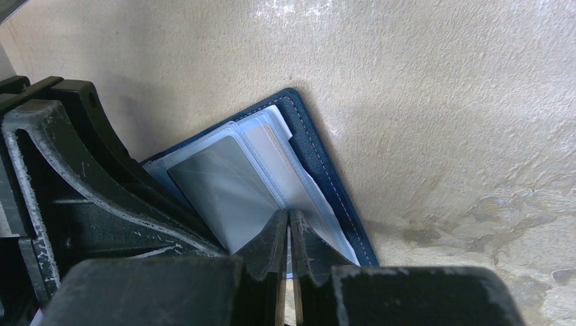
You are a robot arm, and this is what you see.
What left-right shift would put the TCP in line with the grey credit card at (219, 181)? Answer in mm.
Best guess: 39 mm left.
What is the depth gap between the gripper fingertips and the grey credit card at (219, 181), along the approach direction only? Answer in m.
Estimated 0.023 m.
